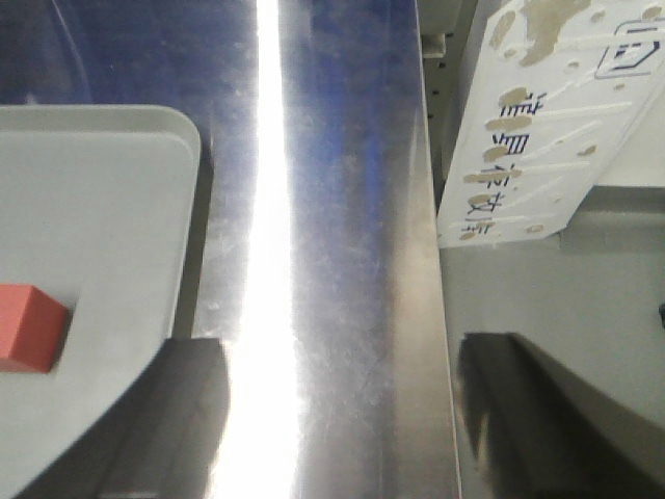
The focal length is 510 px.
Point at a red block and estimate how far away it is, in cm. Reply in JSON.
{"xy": [33, 319], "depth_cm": 24.7}
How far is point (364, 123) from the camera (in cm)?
33.0
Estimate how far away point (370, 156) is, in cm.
31.8
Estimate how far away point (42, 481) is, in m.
0.07
